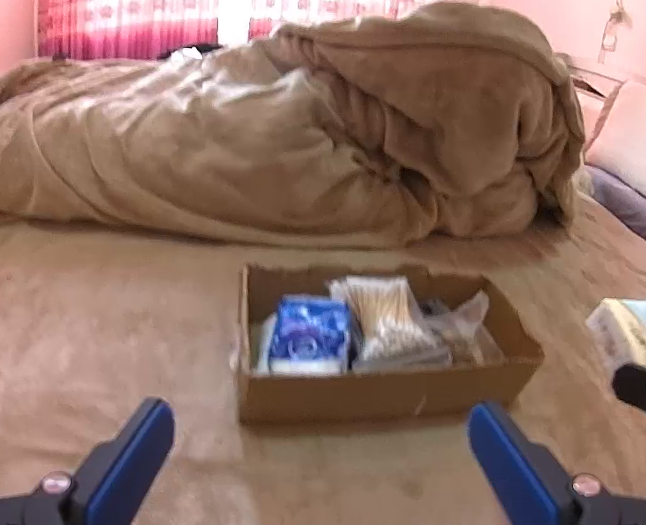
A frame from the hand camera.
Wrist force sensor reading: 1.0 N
How much extra depth does the heaped tan duvet at pixel column 289, row 133 have over the point at column 307, row 419 (cm)? Leave out the unit.
18.2
Ranking the point at column 84, row 141 and the blue packet at pixel column 309, row 328 by distance from the camera, which comes out farther?
point at column 84, row 141
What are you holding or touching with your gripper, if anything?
Nothing, as far as can be seen
I'd like to know which is nearer the camera: the low cardboard box at pixel column 384, row 393 or the pack at pixel column 634, row 330.
pack
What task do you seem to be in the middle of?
Packing or unpacking a box
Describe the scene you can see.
An open cardboard box holding several packets sits on a bed with a tan cover. A thick tan duvet is bunched up behind it, with pink curtains and a pink wall in the background. Two blue-padded gripper fingers reach in from the bottom, and part of a small carton shows at the right.
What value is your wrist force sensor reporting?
1.0 N
